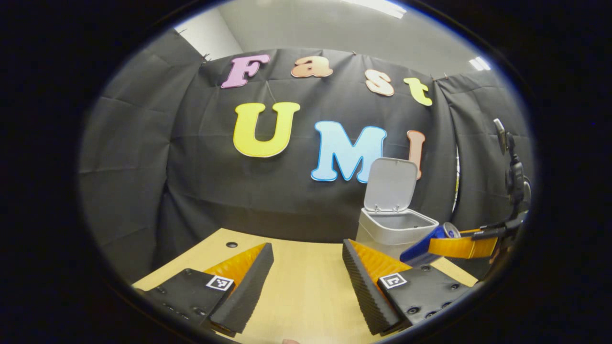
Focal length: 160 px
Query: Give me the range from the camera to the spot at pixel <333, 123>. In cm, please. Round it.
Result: 61 cm
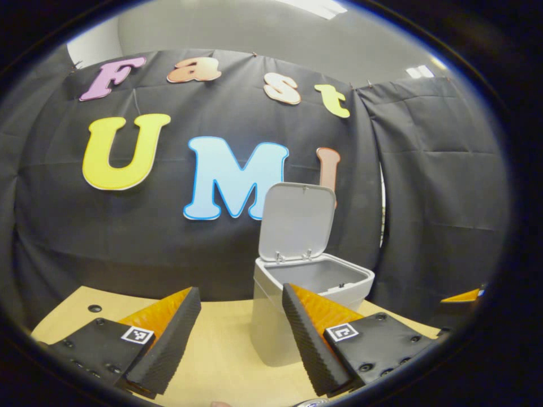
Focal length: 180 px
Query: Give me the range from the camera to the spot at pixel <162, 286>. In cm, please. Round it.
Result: 51 cm
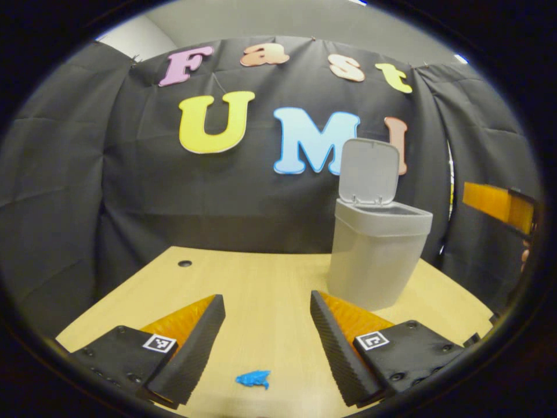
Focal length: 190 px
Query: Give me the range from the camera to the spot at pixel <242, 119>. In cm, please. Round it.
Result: 46 cm
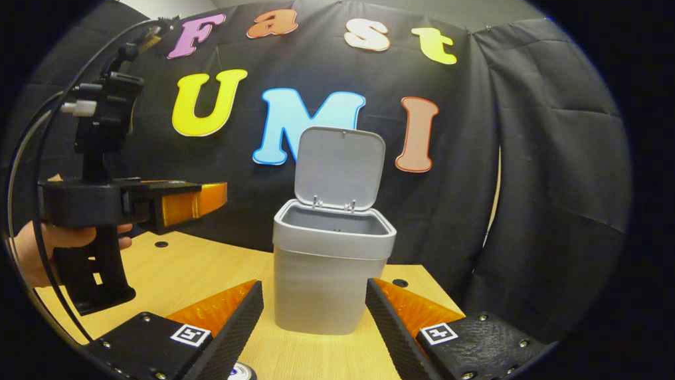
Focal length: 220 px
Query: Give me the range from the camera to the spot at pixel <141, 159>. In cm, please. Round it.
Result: 58 cm
